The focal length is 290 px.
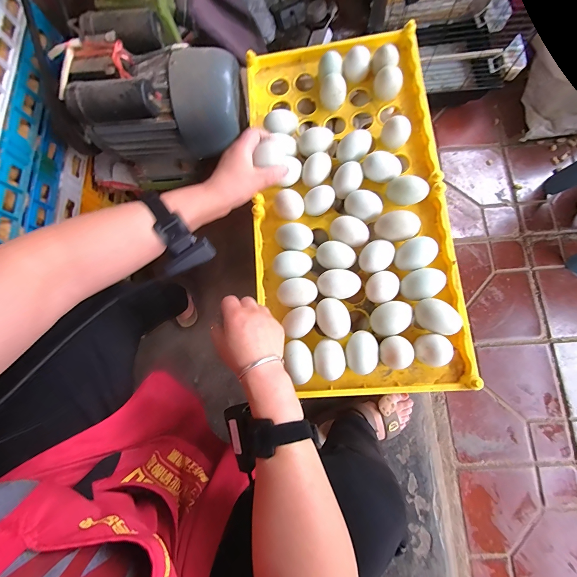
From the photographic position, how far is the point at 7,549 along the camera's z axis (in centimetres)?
18.4

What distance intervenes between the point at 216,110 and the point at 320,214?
0.257 m

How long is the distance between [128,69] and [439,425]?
1.016 meters

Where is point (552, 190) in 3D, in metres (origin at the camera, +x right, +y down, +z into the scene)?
(0.797, -0.296, 0.890)

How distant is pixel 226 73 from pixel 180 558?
69.2cm

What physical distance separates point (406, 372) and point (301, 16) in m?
1.079

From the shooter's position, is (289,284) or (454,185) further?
(454,185)

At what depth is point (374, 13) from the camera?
90.6 centimetres

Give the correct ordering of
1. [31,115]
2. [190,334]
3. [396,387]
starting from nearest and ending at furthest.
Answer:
1. [396,387]
2. [31,115]
3. [190,334]

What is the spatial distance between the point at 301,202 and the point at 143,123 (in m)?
0.296

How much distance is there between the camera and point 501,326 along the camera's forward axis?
839 mm

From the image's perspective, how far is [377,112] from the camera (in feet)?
1.674

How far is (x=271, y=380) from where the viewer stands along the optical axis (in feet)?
1.075

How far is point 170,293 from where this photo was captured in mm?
640

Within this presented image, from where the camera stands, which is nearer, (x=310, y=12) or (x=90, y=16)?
(x=90, y=16)

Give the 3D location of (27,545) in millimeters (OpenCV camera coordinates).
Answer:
(-172, 170, 195)

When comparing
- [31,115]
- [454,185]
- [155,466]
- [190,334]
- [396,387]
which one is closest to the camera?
[396,387]

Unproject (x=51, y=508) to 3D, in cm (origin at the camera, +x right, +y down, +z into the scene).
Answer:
(-18.2, 17.0, 22.7)

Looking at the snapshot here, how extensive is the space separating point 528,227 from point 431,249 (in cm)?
72.9

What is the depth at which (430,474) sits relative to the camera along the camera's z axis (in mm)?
710

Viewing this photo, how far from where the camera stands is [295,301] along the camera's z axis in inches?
16.68

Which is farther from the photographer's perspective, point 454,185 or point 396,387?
point 454,185

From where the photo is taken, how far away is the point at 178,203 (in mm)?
358
